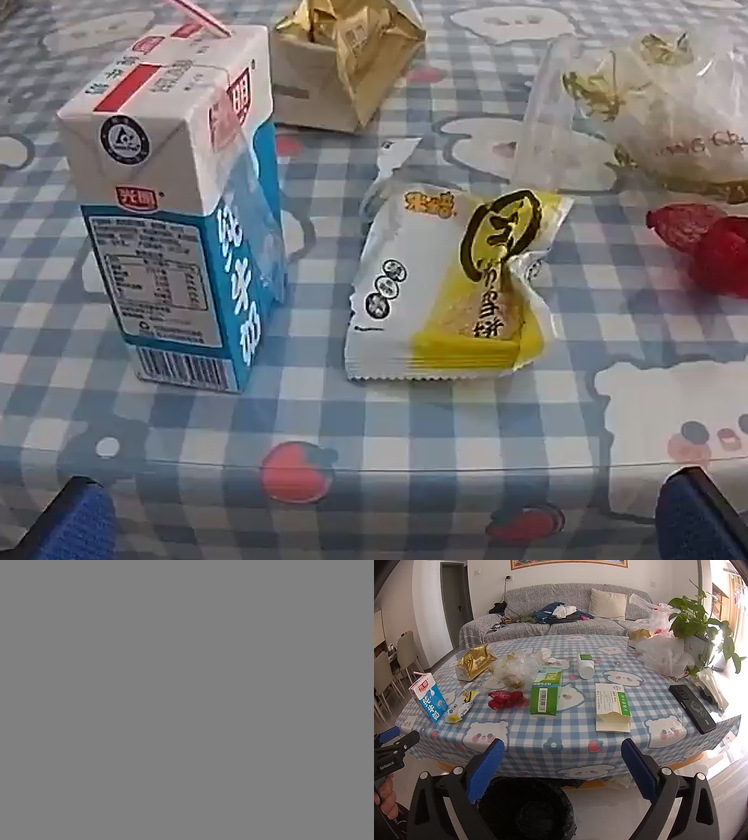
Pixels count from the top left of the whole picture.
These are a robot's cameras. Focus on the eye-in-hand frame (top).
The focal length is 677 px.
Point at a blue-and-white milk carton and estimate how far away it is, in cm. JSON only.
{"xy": [181, 207], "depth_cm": 17.5}
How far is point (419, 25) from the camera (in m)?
0.437
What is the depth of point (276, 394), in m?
0.229
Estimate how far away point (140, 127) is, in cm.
15.8
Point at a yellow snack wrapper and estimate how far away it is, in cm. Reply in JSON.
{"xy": [454, 289], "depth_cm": 25.7}
